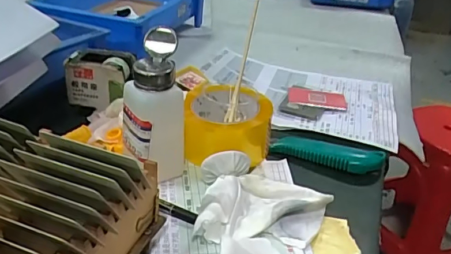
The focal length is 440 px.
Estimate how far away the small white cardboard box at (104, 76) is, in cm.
56.3
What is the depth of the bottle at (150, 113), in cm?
44.9
